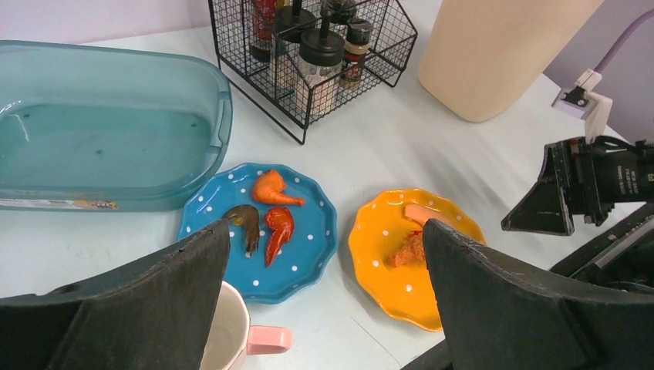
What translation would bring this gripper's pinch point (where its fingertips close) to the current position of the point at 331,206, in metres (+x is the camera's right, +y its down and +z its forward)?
(0.004, 0.010, 0.298)

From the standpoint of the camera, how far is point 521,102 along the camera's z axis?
690 mm

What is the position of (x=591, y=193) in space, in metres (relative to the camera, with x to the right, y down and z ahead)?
(0.278, 0.009, 0.347)

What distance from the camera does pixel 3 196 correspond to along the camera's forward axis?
34.1 centimetres

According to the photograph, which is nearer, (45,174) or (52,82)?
(45,174)

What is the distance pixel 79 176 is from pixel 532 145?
0.744 meters

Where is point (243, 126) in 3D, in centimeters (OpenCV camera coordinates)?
(-14.0, -9.5, 53.9)

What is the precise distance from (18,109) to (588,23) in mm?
1060

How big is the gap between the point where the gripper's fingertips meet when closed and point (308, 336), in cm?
27.3

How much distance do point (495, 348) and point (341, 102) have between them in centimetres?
54.8

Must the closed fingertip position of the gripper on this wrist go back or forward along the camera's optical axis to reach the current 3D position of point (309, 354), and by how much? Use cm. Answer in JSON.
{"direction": "forward", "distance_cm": 21.6}

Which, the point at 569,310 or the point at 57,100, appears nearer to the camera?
the point at 569,310

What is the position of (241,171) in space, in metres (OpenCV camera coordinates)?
(-0.123, -0.019, 0.465)

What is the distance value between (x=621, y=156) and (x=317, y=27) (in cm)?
41.5

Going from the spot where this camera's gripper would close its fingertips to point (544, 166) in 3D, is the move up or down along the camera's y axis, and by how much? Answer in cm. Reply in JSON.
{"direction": "up", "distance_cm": 4.0}

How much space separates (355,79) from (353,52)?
0.164 feet

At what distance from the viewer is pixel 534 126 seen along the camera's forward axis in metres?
0.650

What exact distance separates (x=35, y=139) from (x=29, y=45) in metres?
0.130

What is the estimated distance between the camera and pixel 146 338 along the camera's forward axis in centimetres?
8.2

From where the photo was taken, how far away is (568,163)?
1.137 feet

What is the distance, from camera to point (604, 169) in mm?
345

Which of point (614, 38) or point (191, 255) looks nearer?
point (191, 255)

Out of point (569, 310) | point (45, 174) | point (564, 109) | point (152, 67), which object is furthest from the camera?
point (152, 67)

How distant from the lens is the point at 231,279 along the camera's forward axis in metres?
0.389

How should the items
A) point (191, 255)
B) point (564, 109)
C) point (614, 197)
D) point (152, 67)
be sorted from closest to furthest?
1. point (191, 255)
2. point (614, 197)
3. point (564, 109)
4. point (152, 67)

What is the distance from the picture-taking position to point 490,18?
1.626 ft

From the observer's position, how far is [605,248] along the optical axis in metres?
0.509
